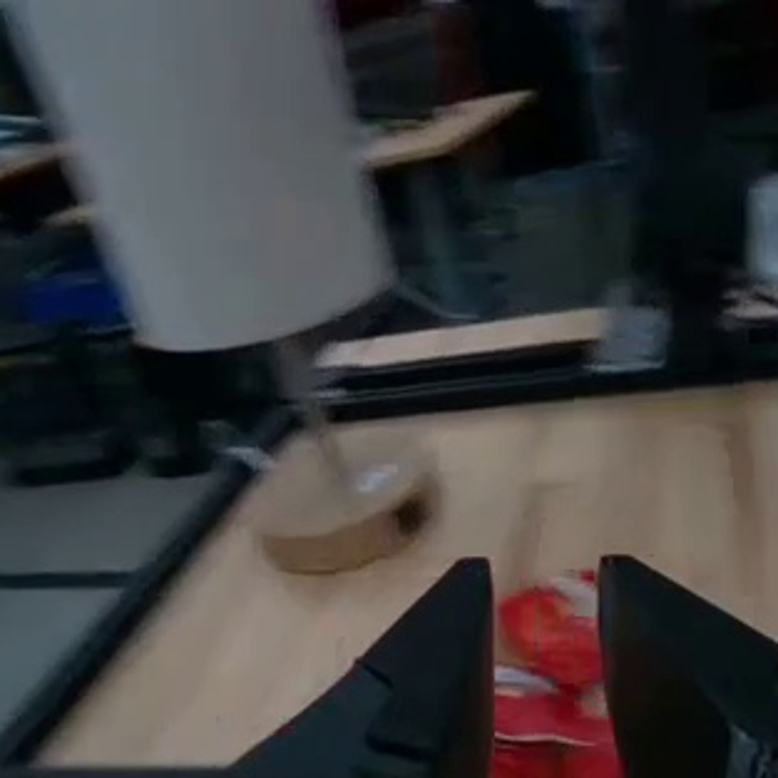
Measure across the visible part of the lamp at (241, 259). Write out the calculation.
Real size ≈ 15.6 cm
Edge pixels: (127, 305), (374, 206)
Size in the image = √((374 - 127)² + (305 - 206)²) = 266 px
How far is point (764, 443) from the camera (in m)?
0.542
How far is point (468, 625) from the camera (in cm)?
8.2
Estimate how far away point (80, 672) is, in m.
0.498
